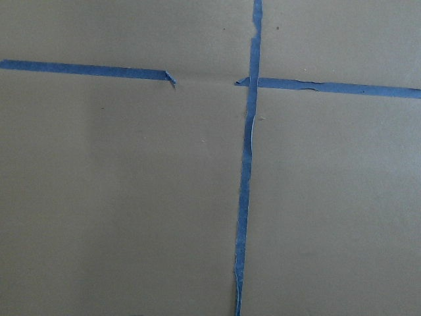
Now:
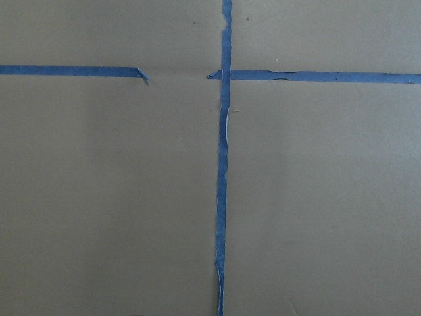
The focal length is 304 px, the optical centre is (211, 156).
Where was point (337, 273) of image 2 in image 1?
[357, 287]
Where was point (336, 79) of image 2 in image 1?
[363, 92]
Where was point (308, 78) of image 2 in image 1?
[335, 90]
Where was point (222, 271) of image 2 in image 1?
[241, 280]
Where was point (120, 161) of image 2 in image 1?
[143, 163]
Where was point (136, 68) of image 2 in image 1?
[164, 71]
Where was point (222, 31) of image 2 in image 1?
[252, 39]
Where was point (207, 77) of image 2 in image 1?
[234, 83]
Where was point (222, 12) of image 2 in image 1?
[252, 20]
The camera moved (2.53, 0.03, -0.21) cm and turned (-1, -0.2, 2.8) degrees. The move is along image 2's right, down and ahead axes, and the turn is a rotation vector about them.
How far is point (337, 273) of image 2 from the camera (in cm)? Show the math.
In image 1: (357, 287)
Lens distortion: small
With the camera's turn undone = (357, 287) rotated by (1, 0.2, -2.8) degrees = (363, 274)
Disparity in x = 363 − 337 = 26 px
Pixels from centre = 363 − 211 = 152 px
Depth = (focal length × move right − pixels from centre × move ahead) / disparity = (304 × 2.53 − 152 × (-0.21)) / 26 = (769.12 − (-31.92)) / 26 = 801.04 / 26 = 30.8 cm
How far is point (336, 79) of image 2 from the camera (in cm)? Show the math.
In image 1: (363, 92)
Lens distortion: small
With the camera's turn undone = (363, 92) rotated by (1, 0.2, -2.8) degrees = (361, 79)
Disparity in x = 361 − 336 = 25 px
Pixels from centre = 361 − 211 = 150 px
Depth = (focal length × move right − pixels from centre × move ahead) / disparity = (304 × 2.53 − 150 × (-0.21)) / 25 = (769.12 − (-31.5)) / 25 = 800.62 / 25 = 32.0 cm
